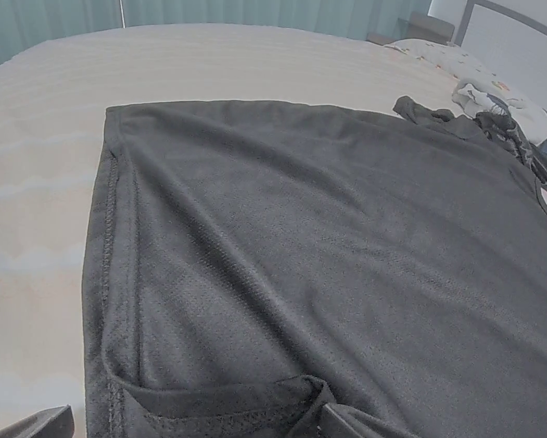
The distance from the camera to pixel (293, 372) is 10.1 centimetres.
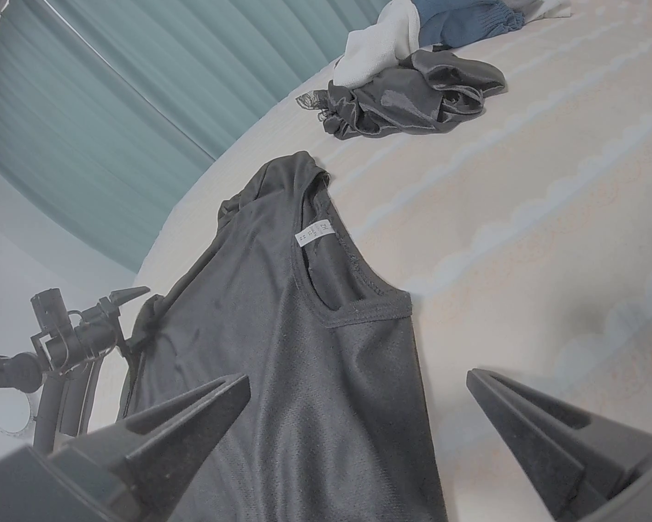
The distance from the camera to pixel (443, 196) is 15.1 centimetres.
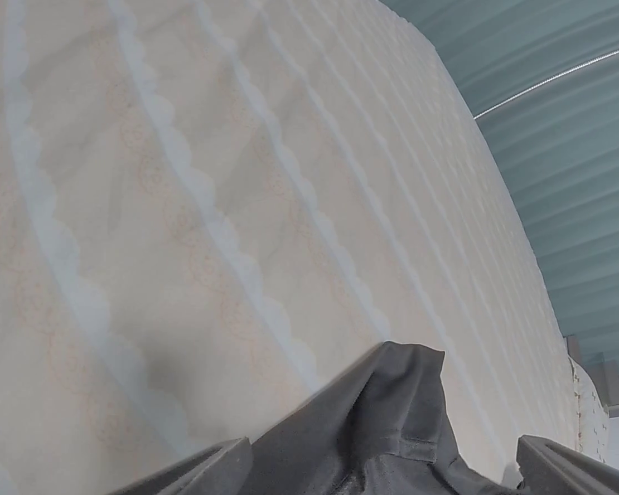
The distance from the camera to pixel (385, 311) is 22.2 centimetres.
